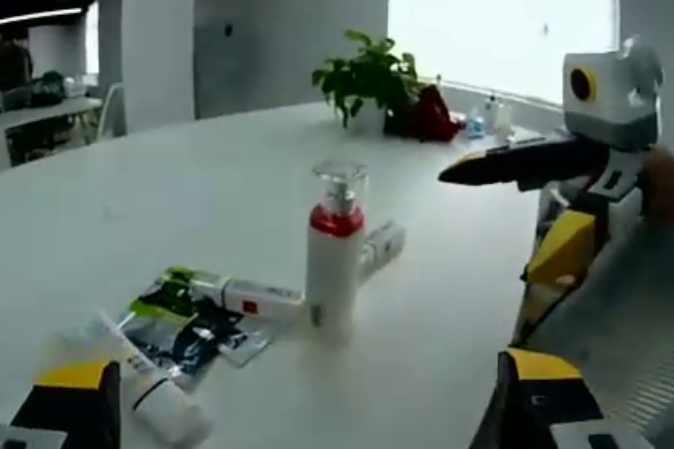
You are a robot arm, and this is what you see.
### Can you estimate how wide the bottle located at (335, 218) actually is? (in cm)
Just about 4.4 cm.

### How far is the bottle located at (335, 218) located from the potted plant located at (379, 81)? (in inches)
~35.3 in

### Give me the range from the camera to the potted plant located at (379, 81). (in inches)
40.7 in or so.

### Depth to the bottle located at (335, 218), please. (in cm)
Maybe 26.3 cm.

